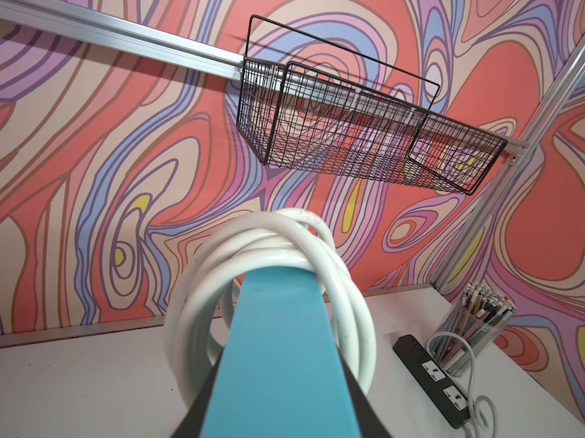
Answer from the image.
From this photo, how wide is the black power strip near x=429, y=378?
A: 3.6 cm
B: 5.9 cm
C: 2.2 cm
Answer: B
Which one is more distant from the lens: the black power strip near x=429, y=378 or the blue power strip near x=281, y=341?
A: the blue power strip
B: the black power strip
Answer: B
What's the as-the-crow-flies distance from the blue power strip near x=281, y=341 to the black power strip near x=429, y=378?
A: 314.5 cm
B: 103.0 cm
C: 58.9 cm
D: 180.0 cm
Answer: C
